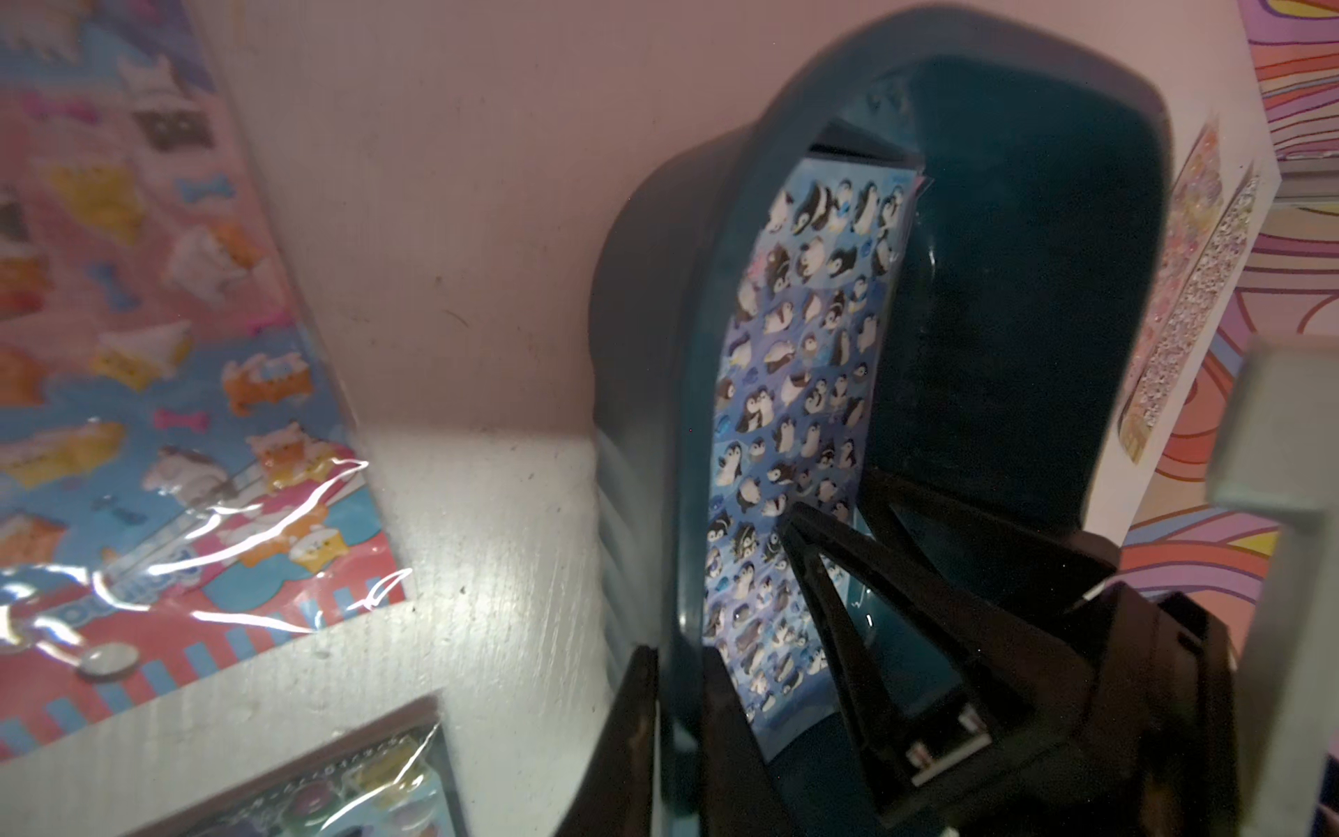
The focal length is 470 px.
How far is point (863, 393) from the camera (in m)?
0.171
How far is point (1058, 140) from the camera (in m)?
0.112
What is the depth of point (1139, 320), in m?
0.130
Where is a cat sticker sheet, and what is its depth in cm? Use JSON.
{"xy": [192, 538], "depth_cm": 8.8}
